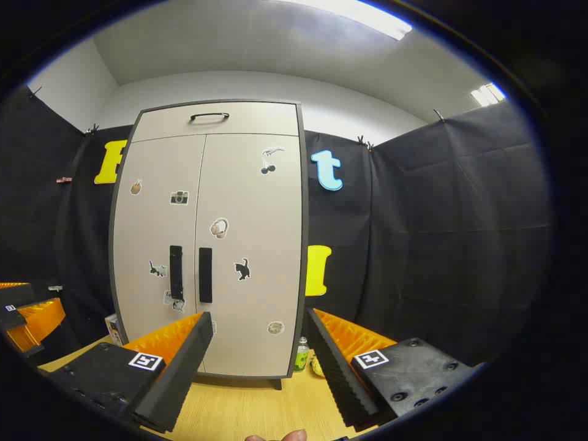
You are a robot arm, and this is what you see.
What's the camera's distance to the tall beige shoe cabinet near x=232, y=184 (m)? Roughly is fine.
Around 0.46 meters.
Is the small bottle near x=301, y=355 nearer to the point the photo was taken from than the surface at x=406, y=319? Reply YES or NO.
YES.
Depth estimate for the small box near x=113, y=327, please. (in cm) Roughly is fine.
Around 36 centimeters.
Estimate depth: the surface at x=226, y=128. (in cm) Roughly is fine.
Around 48 centimeters.
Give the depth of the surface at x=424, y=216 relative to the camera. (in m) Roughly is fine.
Around 0.96 meters.
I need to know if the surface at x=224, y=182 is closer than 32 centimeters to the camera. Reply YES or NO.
NO.
